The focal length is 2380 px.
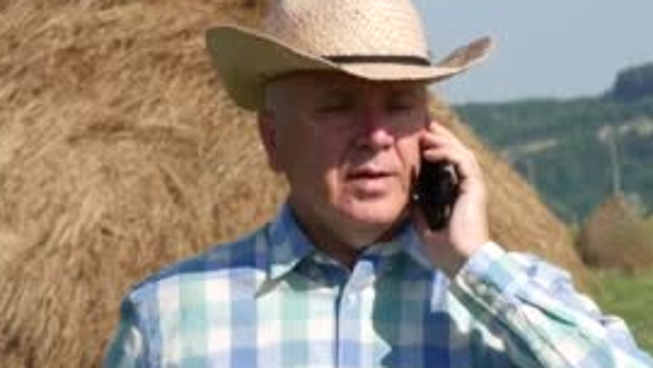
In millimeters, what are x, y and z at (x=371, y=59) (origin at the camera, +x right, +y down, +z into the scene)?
(63, -176, 3350)

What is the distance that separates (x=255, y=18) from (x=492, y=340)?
5549mm

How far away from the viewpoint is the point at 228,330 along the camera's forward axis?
10.9 ft

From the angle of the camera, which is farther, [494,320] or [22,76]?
[22,76]

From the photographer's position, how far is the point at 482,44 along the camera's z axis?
3844 mm

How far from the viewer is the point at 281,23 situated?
11.4ft

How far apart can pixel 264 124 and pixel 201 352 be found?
380 mm

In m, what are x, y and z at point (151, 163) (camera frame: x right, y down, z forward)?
(-0.60, -0.07, 8.18)

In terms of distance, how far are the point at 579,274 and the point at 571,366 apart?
6.21 metres

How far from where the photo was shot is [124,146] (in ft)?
27.2

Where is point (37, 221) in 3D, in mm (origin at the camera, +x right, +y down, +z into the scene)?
(-968, 126, 7967)

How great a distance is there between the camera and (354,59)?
3352 millimetres

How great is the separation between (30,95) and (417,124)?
537cm

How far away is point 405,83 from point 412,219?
8.3 inches

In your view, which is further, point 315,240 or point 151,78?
point 151,78

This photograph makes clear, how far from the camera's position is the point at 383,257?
3321mm

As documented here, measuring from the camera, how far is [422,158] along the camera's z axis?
10.9 feet

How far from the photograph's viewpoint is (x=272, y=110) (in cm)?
347

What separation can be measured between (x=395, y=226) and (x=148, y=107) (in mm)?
5209

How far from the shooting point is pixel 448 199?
324 cm
